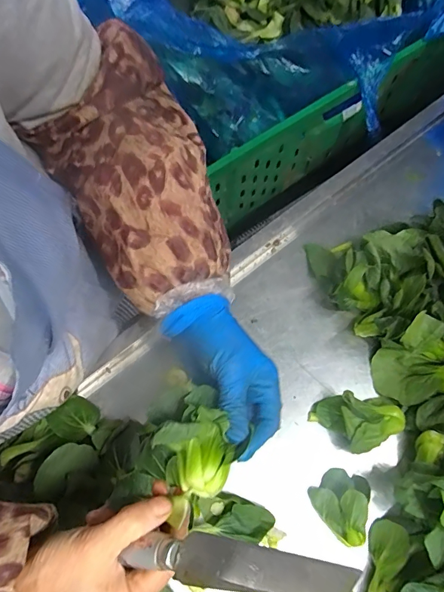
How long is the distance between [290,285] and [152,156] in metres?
0.243

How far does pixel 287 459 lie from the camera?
1.394ft

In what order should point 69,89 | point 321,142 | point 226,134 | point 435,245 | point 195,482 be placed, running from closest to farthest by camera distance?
point 195,482 < point 69,89 < point 435,245 < point 226,134 < point 321,142

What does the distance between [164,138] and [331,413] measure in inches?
12.31

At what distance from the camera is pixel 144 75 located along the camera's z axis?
324 millimetres

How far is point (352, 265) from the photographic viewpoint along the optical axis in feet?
1.499

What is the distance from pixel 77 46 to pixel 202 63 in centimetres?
33.8

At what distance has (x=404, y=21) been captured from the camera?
65.4 centimetres

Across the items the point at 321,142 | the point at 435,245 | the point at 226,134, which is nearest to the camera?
the point at 435,245

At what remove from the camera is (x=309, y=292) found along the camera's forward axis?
1.614ft

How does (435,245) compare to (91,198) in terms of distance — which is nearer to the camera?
(91,198)

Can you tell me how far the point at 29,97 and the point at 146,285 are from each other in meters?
0.141

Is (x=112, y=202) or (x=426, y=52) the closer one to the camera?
(x=112, y=202)

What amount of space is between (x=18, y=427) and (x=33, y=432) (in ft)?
0.219

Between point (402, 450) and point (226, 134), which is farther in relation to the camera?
point (226, 134)

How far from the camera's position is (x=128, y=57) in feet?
1.044

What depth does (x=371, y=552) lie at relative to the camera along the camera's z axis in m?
0.374

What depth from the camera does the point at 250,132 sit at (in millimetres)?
647

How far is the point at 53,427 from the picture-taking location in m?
0.395

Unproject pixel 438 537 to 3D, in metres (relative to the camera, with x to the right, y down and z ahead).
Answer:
(0.192, 0.214, 0.333)

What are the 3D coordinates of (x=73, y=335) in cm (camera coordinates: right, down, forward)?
(-13.8, 3.9, 37.2)

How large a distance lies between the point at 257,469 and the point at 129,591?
213 millimetres

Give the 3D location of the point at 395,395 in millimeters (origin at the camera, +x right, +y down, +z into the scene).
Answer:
(190, 112, 436)
